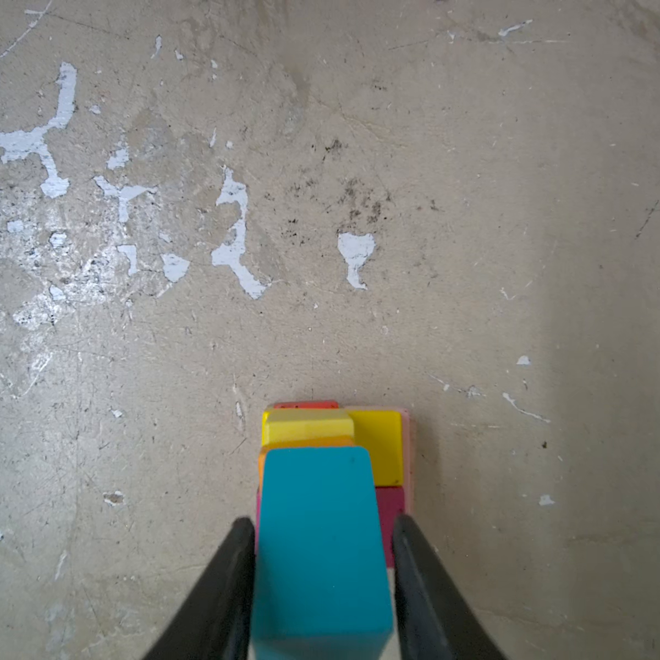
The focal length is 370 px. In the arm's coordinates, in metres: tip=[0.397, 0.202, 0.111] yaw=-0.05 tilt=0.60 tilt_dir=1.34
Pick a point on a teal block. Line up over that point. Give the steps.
Teal block: pixel (320, 592)
Where the gripper would land: (316, 539)
Gap right in the image ≈ -0.001 m
Gap up in the image ≈ -0.004 m
Image right, in the arm's axes = (cos(yaw), sin(yaw)) = (cos(-0.05), sin(-0.05)) = (0.999, -0.050)
Image up, in the arm's axes = (-sin(yaw), cos(yaw)) = (0.050, 0.999)
Move = gap right × image right + gap up × image up = -0.001 × (0.999, -0.050) + (-0.004) × (0.050, 0.999) = (-0.001, -0.004) m
Goal = tip + move = (0.397, 0.202) + (-0.001, -0.004) = (0.396, 0.198) m
Distance to move = √((-0.001)² + (-0.004)²) = 0.004 m
Lined up already (within 0.02 m)? 0.004 < 0.02, so yes
